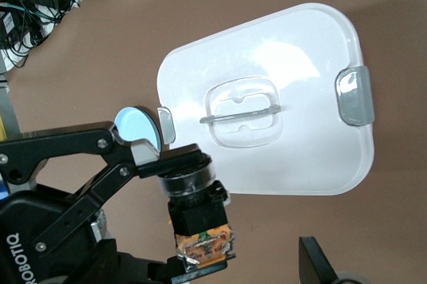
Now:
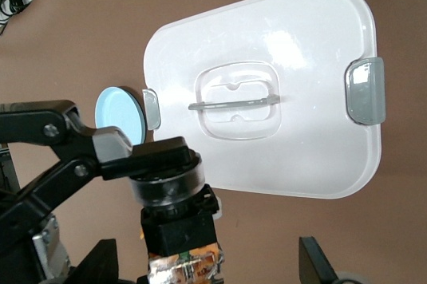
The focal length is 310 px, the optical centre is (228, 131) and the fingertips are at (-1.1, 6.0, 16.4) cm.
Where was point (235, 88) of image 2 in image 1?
[240, 101]
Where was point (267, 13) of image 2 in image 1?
[264, 33]
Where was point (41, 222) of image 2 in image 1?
[96, 212]
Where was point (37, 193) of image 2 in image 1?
[94, 189]
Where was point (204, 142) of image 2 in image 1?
[216, 151]
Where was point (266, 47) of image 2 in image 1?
[265, 63]
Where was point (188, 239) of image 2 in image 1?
[205, 221]
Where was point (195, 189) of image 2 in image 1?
[209, 182]
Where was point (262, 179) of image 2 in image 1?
[269, 181]
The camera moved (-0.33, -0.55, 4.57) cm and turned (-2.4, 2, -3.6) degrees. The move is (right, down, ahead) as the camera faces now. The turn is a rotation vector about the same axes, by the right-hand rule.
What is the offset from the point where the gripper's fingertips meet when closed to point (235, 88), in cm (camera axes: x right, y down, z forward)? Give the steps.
Same point in image 1: (240, 101)
Lens distortion: small
Without the rotation = (240, 101) rotated by (2.4, -2, 3.6) degrees = (231, 88)
Disparity in x = 231 - 235 = -4 px, too small to triangulate
Depth ≈ 38.2 cm
Right of the camera = (x - centre x) * depth / focal length = (235 - 228) * 38.2 / 310 = 0.9 cm
Down from the camera = (y - centre y) * depth / focal length = (88 - 131) * 38.2 / 310 = -5.3 cm
Offset = (right, down, depth) - fingertips = (0.9, -5.3, 38.2) - (-1.1, 6.0, 16.4) = (2.0, -11.3, 21.8) cm
Is that point where the fingertips would close? no
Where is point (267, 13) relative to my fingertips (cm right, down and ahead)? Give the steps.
Same point in image 1: (264, 33)
Lens distortion: small
Without the rotation = (264, 33) rotated by (2.4, -2, 3.6) degrees = (260, 21)
Disparity in y = 21 - 13 = 8 px, too small to triangulate
Depth ≈ 34.3 cm
Right of the camera ≈ 4.4 cm
Down from the camera ≈ -13.2 cm
Offset = (right, down, depth) - fingertips = (4.4, -13.2, 34.3) - (-1.1, 6.0, 16.4) = (5.5, -19.2, 17.9) cm
Is that point where the fingertips would close? no
